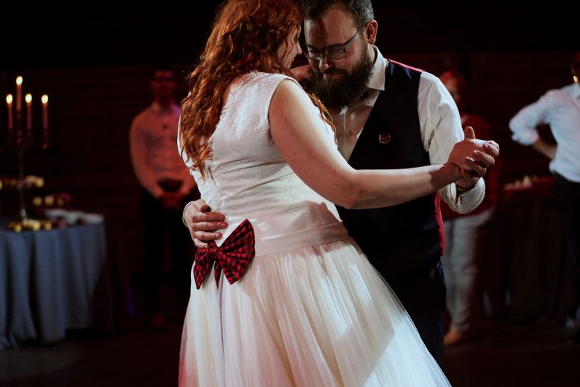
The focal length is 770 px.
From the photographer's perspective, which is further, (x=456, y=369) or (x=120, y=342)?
(x=120, y=342)

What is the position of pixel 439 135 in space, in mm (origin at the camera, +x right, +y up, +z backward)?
(381, 148, -1977)

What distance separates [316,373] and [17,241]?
135 inches

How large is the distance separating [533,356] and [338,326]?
2975 mm

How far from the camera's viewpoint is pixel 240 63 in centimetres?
167

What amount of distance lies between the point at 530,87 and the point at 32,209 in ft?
14.7

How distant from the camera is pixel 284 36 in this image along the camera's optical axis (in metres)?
1.68

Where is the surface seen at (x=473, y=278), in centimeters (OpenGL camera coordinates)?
(109, -50, -460)

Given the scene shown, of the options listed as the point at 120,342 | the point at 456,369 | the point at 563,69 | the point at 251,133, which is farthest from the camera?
the point at 563,69

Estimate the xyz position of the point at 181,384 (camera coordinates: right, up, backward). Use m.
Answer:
(-0.27, -0.47, -1.88)

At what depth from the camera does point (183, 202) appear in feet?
16.7

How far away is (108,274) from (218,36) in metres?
3.53

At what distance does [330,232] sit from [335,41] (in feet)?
1.80

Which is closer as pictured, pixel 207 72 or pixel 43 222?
pixel 207 72

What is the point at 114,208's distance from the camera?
7.34 meters

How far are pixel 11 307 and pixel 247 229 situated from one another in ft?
11.1

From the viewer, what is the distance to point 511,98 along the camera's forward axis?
7.11 meters

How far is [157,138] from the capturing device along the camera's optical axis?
536 centimetres

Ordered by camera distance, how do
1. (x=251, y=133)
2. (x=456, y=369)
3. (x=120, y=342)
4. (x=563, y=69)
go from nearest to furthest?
(x=251, y=133) → (x=456, y=369) → (x=120, y=342) → (x=563, y=69)

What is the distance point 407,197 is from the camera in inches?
64.1

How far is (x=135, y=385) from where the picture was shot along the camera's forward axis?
3892 millimetres

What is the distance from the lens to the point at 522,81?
7071mm

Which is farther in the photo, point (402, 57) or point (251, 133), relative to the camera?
point (402, 57)
